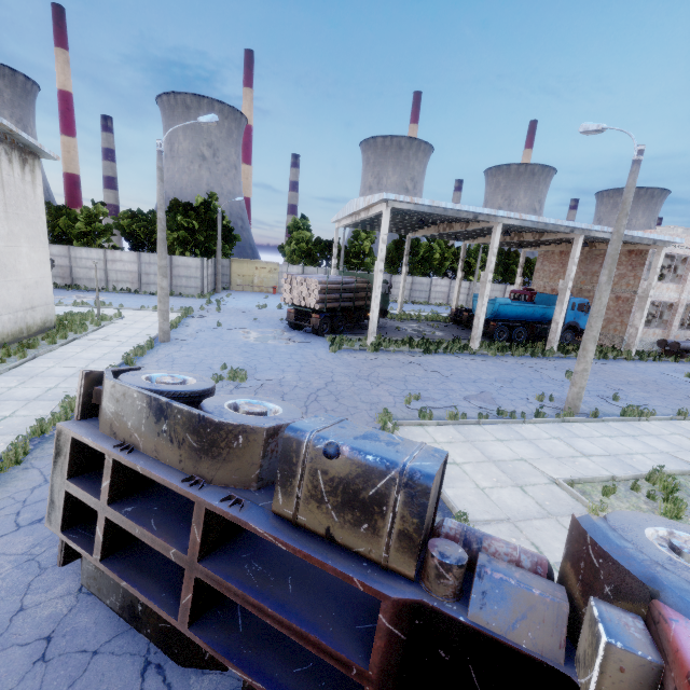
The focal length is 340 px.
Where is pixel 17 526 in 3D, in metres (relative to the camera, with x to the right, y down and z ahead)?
(-5.23, 2.90, 5.52)

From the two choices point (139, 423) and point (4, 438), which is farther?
point (4, 438)

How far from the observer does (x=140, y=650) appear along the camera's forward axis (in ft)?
13.1

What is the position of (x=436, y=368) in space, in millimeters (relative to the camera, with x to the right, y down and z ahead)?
(4448, 1132, 16844)

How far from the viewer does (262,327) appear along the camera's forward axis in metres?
22.7

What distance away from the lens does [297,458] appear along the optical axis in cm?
312

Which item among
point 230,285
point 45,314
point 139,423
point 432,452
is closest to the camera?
point 432,452

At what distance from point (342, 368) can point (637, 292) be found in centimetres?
2461

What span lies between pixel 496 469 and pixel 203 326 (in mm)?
18323

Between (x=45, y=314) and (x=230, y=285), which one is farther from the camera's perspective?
(x=230, y=285)

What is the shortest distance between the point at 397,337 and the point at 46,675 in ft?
67.3

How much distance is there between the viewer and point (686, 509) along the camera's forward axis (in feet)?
23.4

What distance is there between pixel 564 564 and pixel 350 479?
5.84ft

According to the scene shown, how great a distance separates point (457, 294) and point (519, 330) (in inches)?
414

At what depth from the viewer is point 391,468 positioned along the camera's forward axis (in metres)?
2.75

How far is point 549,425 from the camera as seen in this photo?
11477mm

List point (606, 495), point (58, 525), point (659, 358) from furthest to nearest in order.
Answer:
1. point (659, 358)
2. point (606, 495)
3. point (58, 525)

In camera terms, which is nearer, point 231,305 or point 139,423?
point 139,423

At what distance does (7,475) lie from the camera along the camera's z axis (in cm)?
663

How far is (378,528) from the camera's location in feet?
9.12

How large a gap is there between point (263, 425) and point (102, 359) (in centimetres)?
1319

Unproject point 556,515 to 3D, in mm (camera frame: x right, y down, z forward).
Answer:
(4315, 3481, 7027)

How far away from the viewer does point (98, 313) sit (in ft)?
66.0
